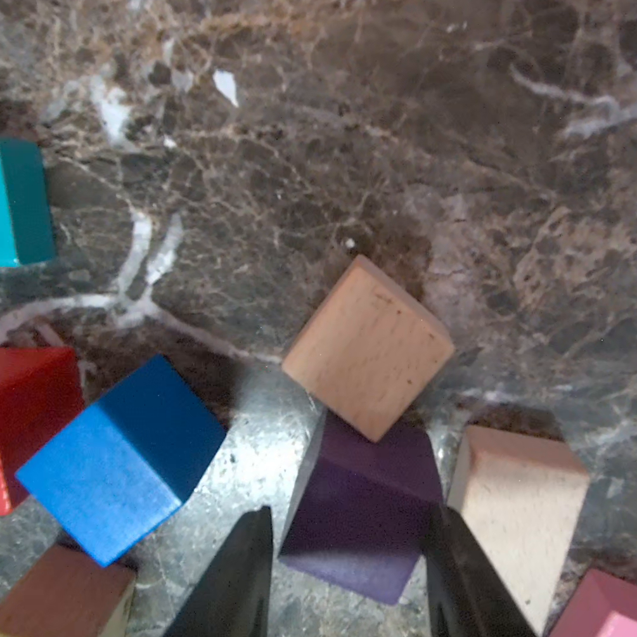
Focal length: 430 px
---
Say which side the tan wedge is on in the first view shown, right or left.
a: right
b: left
a: right
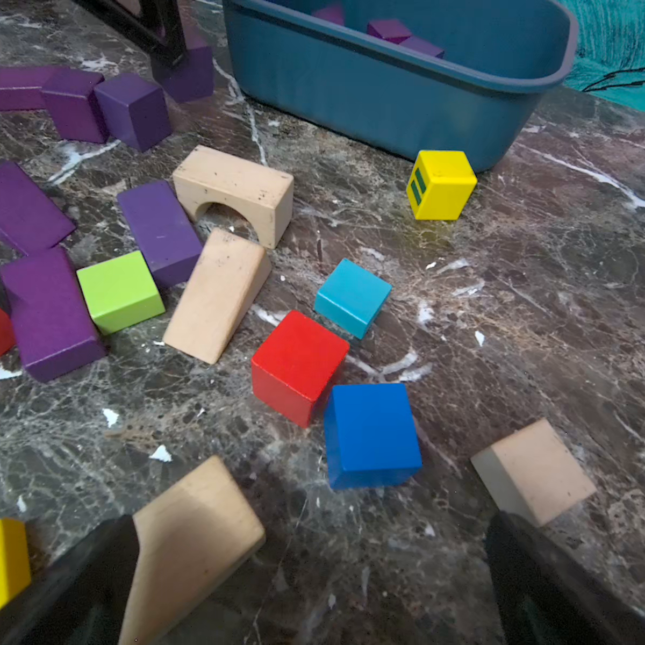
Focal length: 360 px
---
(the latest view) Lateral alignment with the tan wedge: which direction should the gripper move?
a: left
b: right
a: left
